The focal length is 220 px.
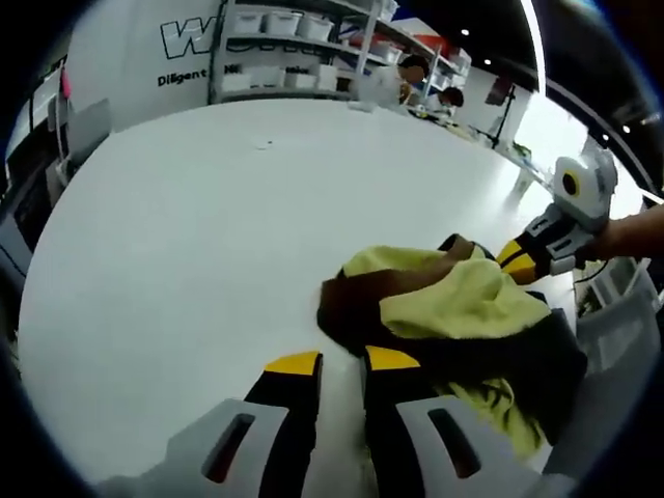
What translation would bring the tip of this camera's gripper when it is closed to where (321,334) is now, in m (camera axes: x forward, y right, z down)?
(0.011, -0.007, 0.005)

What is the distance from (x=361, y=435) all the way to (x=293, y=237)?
16.4cm

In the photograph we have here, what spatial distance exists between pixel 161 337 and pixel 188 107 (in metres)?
2.558

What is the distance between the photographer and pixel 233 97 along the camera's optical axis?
162.3 centimetres

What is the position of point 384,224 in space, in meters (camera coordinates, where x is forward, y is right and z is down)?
(0.234, 0.052, -0.026)

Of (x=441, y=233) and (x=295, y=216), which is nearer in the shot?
(x=295, y=216)

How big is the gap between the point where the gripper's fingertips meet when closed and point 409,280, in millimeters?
56

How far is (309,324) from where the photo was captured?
0.456ft

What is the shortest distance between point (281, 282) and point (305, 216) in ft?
0.274

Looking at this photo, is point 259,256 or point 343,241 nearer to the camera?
point 259,256

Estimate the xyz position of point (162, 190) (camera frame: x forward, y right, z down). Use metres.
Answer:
(0.210, -0.223, -0.074)

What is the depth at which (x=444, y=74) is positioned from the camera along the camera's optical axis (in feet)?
9.706

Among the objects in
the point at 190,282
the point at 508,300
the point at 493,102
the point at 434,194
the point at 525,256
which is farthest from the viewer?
the point at 493,102

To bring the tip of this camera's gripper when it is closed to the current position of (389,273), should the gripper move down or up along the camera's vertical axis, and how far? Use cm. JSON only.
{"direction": "up", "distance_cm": 3.5}

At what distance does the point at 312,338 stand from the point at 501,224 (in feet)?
1.251

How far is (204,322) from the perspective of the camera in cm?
12.2

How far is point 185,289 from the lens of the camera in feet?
0.439

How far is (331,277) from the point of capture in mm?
170

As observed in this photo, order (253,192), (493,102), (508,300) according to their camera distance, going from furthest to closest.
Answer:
1. (493,102)
2. (253,192)
3. (508,300)

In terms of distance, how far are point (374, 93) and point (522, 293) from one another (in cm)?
149.1

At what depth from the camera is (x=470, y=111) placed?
3512 millimetres

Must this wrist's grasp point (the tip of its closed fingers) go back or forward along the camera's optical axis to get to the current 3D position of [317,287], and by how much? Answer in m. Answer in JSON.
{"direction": "forward", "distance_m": 0.037}

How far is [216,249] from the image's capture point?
6.54 inches

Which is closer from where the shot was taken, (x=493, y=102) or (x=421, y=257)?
(x=421, y=257)

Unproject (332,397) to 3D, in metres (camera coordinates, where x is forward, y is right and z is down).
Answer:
(0.107, -0.002, 0.086)

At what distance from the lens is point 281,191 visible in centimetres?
24.3

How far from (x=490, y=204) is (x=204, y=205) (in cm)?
49.0
